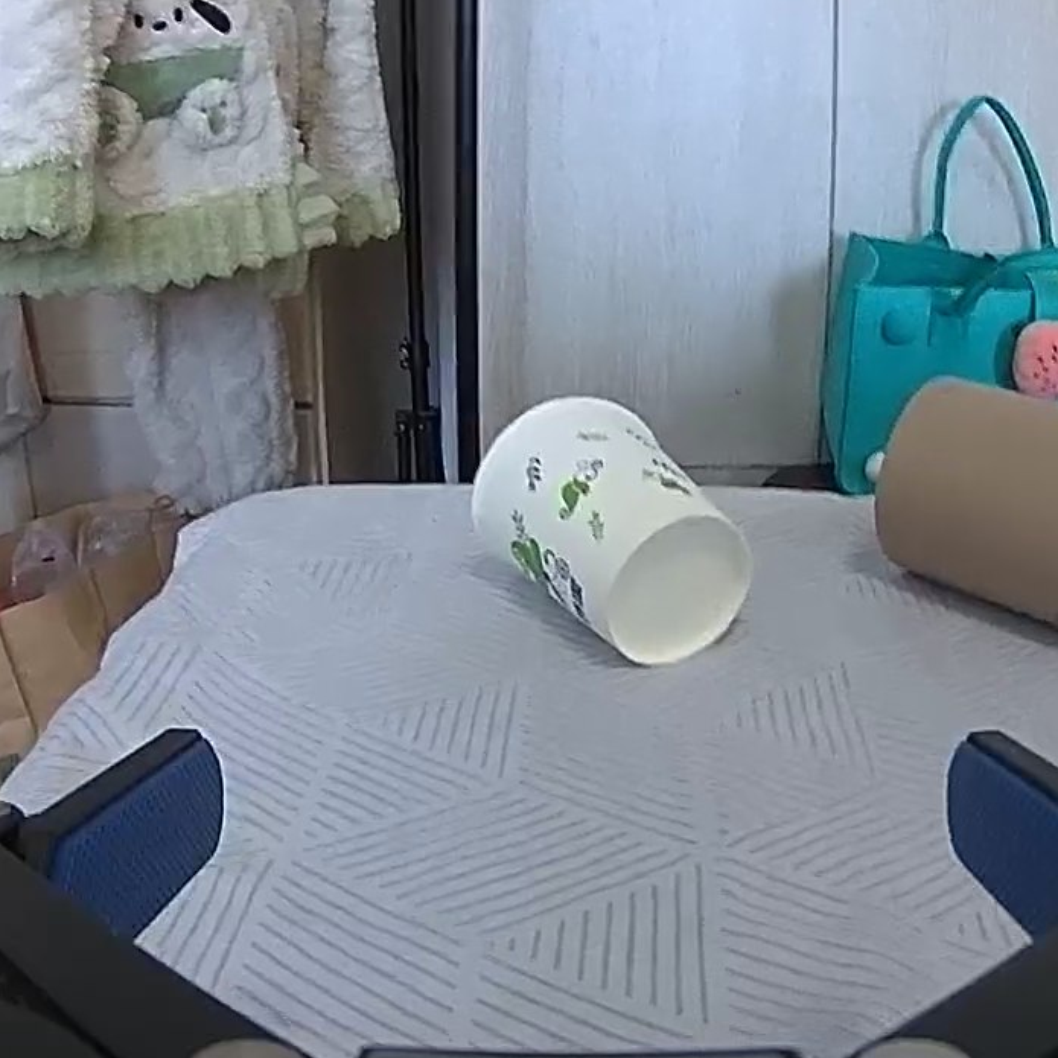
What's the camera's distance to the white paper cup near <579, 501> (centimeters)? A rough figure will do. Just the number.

35

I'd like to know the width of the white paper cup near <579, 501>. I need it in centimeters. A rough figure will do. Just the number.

6

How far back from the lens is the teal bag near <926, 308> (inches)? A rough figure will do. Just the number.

34

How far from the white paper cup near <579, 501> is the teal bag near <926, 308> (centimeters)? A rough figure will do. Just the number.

61

